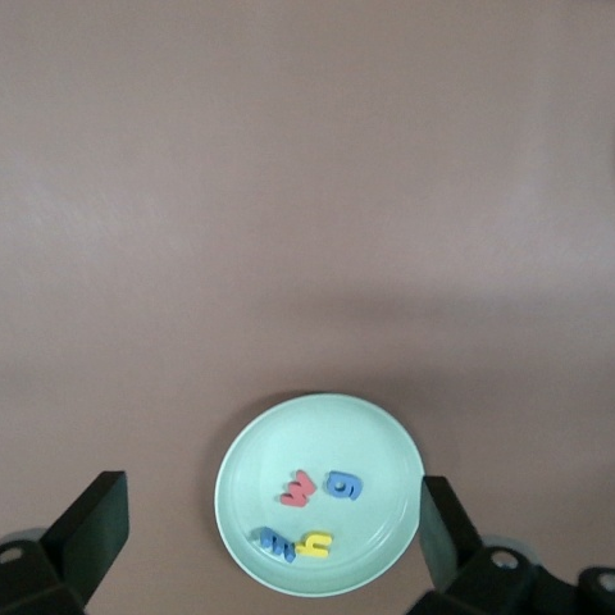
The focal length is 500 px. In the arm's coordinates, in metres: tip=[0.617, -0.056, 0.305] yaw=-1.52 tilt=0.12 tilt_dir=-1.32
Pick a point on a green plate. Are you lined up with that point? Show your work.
Green plate: pixel (315, 434)
Where the gripper would land: (256, 359)
Offset right in the image ≈ 0.055 m
Offset up in the image ≈ -0.074 m
Image right, in the arm's axes = (cos(yaw), sin(yaw)) = (cos(-1.52), sin(-1.52)) = (0.051, -0.999)
Image up, in the arm's axes = (-sin(yaw), cos(yaw)) = (0.999, 0.051)
Move = offset right × image right + offset up × image up = 0.055 × (0.051, -0.999) + (-0.074) × (0.999, 0.051) = (-0.071, -0.059) m
Target = tip + move = (0.617, -0.056) + (-0.071, -0.059) = (0.546, -0.115) m
Length of the move = √((-0.071)² + (-0.059)²) = 0.092 m
Lined up (within 0.02 m)? 0.092 ≥ 0.02, so no
